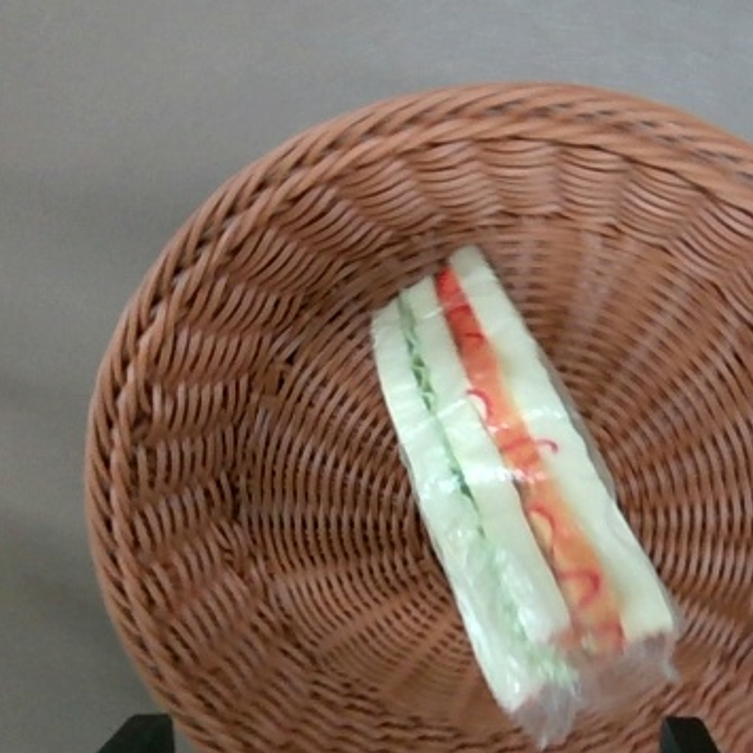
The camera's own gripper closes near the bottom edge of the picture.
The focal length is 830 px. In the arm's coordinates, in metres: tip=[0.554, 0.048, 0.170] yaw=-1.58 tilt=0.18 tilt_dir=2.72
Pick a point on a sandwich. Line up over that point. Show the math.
Sandwich: at (510, 503)
Going straight down, the gripper lands at: (454, 586)
Offset right in the picture ~ 0.015 m
Offset up in the picture ~ 0.019 m
Picture right, in the arm's axes = (cos(yaw), sin(yaw)) = (cos(-1.58), sin(-1.58)) = (-0.009, -1.000)
Picture up, in the arm's axes = (-sin(yaw), cos(yaw)) = (1.000, -0.009)
Move = offset right * picture right + offset up * picture up = 0.015 * (-0.009, -1.000) + 0.019 * (1.000, -0.009) = (0.019, -0.015) m
Target = tip + move = (0.554, 0.048) + (0.019, -0.015) = (0.573, 0.033) m
Length of the move = sqrt(0.019**2 + (-0.015)**2) = 0.024 m
Lined up before moving (within 0.02 m)? 0.024 >= 0.02, so no
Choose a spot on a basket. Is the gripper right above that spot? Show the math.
Basket: at (225, 370)
Going straight down, the gripper lands at: (454, 586)
Offset right in the picture ~ -0.089 m
Offset up in the picture ~ 0.040 m
Picture right, in the arm's axes = (cos(yaw), sin(yaw)) = (cos(-1.58), sin(-1.58)) = (-0.009, -1.000)
Picture up, in the arm's axes = (-sin(yaw), cos(yaw)) = (1.000, -0.009)
Move = offset right * picture right + offset up * picture up = -0.089 * (-0.009, -1.000) + 0.040 * (1.000, -0.009) = (0.041, 0.089) m
Target = tip + move = (0.554, 0.048) + (0.041, 0.089) = (0.595, 0.137) m
Length of the move = sqrt(0.041**2 + 0.089**2) = 0.098 m
Lined up (within 0.02 m)? 0.098 >= 0.02, so no
